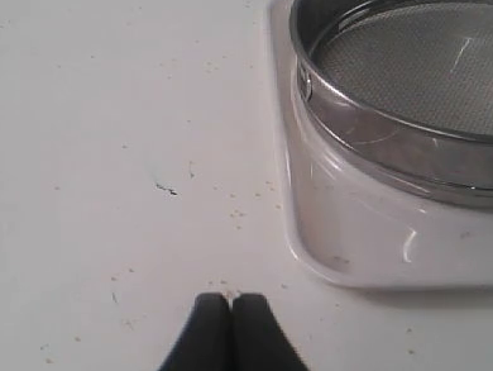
In image coordinates, the gripper lies on the following side of the sieve: left.
In this photo, the way the sieve must go, left or right, to reach the white tray near [364, 233] is left.
Sliding the sieve over to the white tray near [364, 233] would move it in the image in this vertical direction: down.
